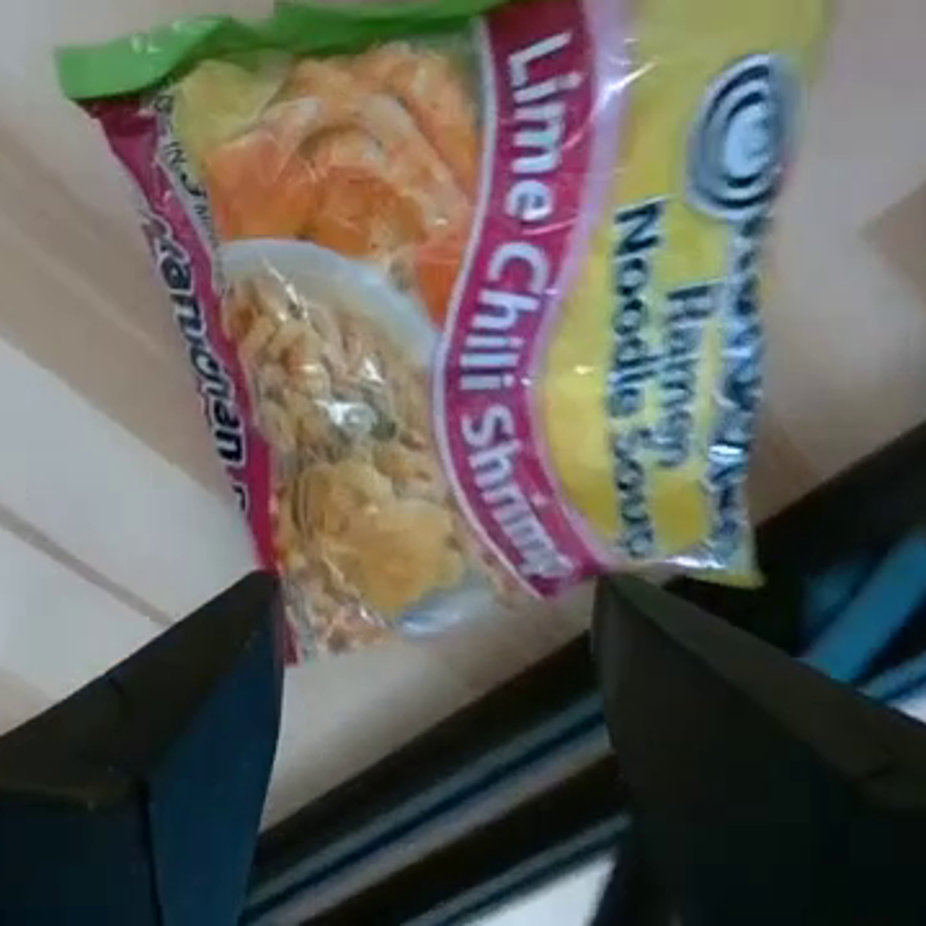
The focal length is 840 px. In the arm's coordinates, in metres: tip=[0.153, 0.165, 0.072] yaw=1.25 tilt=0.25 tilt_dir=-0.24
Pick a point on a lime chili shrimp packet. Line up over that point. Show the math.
Lime chili shrimp packet: pixel (434, 305)
Where the gripper would land: (421, 417)
Offset right in the picture ≈ 0.002 m
Offset up in the picture ≈ 0.021 m
Picture right, in the arm's axes = (cos(yaw), sin(yaw)) = (cos(1.25), sin(1.25)) = (0.315, 0.949)
Picture up, in the arm's axes = (-sin(yaw), cos(yaw)) = (-0.949, 0.315)
Move = offset right × picture right + offset up × picture up = 0.002 × (0.315, 0.949) + 0.021 × (-0.949, 0.315) = (-0.019, 0.009) m
Goal = tip + move = (0.153, 0.165) + (-0.019, 0.009) = (0.134, 0.174) m
Distance to move = √((-0.019)² + 0.009²) = 0.021 m
Lined up before moving (within 0.02 m)? 0.021 ≥ 0.02, so no
